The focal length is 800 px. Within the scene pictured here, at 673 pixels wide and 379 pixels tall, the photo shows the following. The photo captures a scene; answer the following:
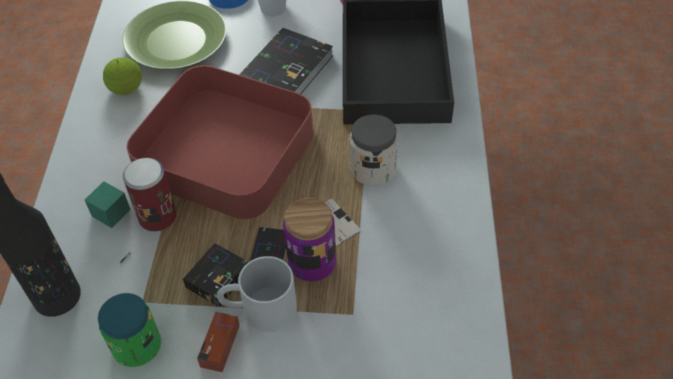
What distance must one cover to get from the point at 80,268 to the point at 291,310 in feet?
1.208

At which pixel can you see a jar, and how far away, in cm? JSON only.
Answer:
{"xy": [129, 329], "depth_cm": 112.7}

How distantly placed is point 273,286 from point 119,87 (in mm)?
530

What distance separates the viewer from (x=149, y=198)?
4.207 ft

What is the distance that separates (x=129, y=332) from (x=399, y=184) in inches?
21.07

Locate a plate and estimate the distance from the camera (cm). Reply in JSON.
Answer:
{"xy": [174, 34], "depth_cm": 166.9}

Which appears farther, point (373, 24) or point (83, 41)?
point (83, 41)

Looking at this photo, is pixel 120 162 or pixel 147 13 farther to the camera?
pixel 147 13

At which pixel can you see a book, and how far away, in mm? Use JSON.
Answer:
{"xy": [289, 61], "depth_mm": 1576}

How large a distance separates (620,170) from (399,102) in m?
1.163

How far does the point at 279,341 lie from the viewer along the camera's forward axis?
1.221m

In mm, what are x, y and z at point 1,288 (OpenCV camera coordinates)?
(-904, 267, 2153)

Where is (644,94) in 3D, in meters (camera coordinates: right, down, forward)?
(0.985, -0.304, 2.554)

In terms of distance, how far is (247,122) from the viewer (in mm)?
1505

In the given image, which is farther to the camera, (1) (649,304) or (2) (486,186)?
(1) (649,304)

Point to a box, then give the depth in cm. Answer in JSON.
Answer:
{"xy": [218, 341], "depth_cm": 118.9}

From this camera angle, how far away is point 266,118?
4.958 ft

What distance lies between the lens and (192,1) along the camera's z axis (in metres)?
1.706

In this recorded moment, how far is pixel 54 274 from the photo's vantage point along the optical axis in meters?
1.190

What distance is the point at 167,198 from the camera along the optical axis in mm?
1313

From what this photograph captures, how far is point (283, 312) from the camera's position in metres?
1.200
